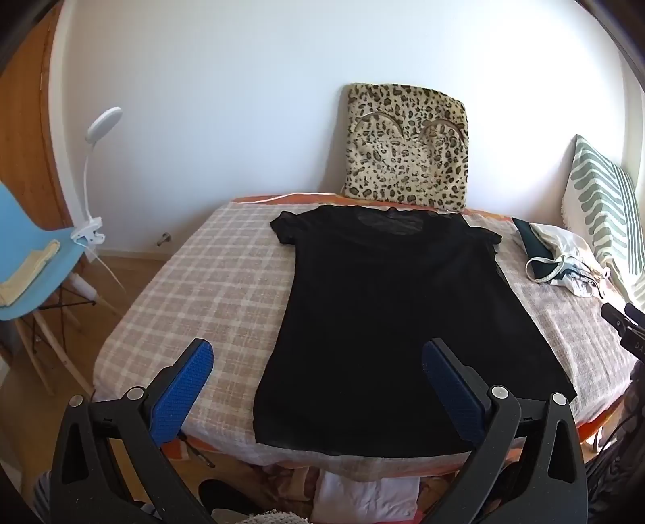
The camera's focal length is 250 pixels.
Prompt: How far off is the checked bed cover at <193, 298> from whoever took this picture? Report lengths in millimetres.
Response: It's roughly 362 mm from the lens.

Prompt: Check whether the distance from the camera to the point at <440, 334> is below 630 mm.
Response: yes

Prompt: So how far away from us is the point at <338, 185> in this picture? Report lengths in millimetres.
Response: 758 mm or so.

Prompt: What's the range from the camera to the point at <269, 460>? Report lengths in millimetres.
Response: Its depth is about 208 mm.

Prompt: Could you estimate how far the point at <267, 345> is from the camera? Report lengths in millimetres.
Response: Approximately 292 mm.

